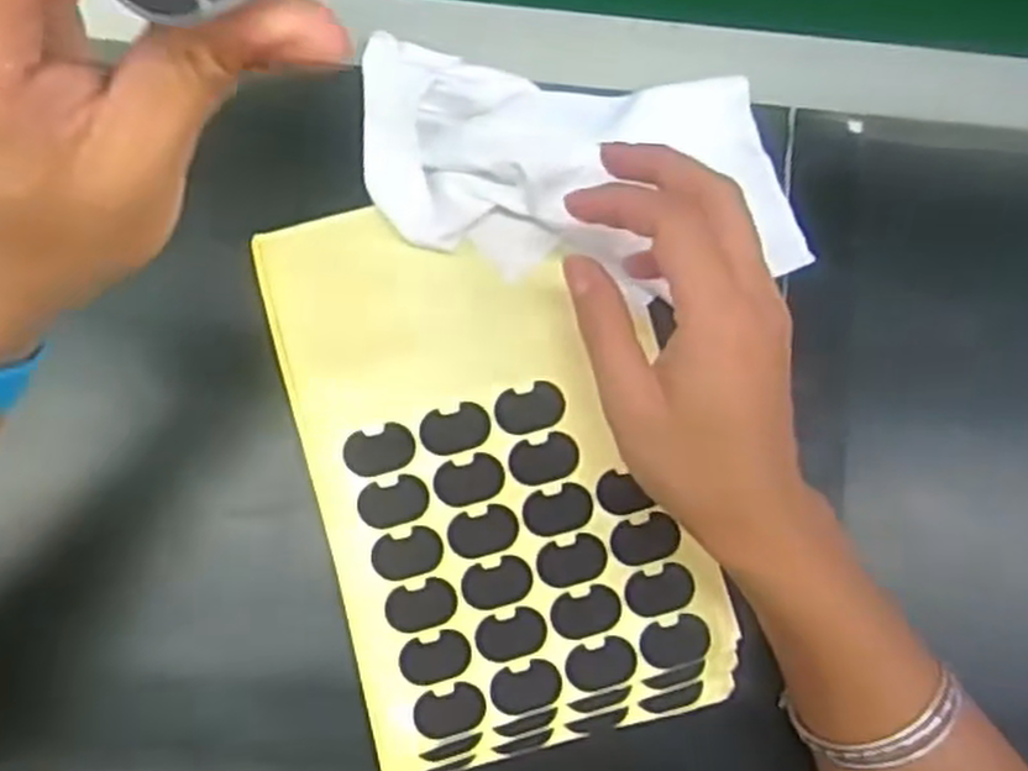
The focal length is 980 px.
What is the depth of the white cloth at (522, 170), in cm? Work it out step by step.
Edges: (361, 161), (796, 218)
Actual span: about 18.1 cm
Apparent span = sqrt((796 - 361)^2 + (218 - 161)^2) = 439 px
Depth = focal length * actual span / apparent span = 980 * 18.1 / 439 = 40.4 cm
